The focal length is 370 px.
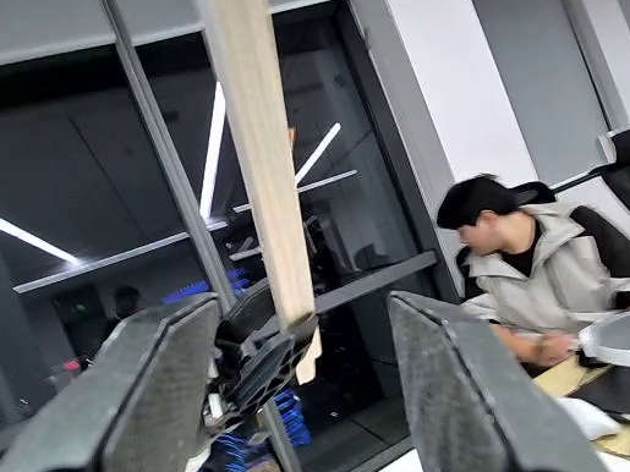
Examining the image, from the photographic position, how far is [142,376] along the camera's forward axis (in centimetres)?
5.9

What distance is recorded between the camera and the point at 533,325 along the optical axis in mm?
1048

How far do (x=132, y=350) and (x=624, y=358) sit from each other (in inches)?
29.91

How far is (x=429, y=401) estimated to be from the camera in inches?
2.86

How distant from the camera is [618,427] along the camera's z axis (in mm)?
524

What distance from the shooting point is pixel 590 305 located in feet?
3.324

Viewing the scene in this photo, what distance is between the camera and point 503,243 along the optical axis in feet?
3.568

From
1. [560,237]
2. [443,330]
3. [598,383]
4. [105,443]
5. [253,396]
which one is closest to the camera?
[105,443]

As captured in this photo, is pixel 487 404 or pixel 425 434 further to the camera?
pixel 425 434

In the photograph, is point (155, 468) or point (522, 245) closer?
point (155, 468)

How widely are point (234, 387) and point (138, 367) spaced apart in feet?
0.536

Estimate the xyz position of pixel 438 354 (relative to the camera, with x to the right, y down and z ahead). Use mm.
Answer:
(23, 22, 69)

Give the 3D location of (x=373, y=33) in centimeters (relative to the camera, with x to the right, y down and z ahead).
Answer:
(27.6, -95.0, 190.7)

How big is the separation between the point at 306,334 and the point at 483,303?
109.8 cm

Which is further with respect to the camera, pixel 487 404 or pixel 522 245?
pixel 522 245

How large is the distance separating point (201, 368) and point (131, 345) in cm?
2.5

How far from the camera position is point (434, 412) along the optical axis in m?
0.071

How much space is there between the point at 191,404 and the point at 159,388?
0.019 metres

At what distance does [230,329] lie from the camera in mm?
242

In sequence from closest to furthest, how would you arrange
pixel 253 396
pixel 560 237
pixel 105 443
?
pixel 105 443
pixel 253 396
pixel 560 237

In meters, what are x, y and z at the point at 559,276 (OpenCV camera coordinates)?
(0.671, 0.115, 1.039)

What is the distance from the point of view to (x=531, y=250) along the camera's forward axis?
1077mm
